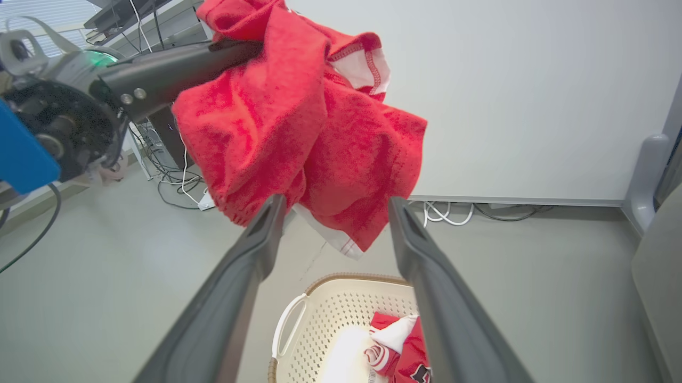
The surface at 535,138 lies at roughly 56 cm from the camera.
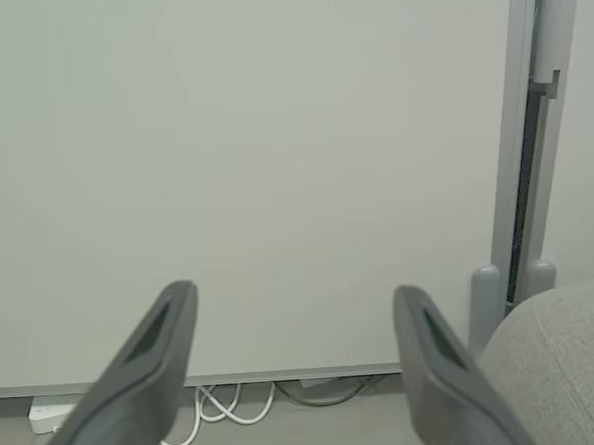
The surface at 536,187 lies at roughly 67 cm from the camera.
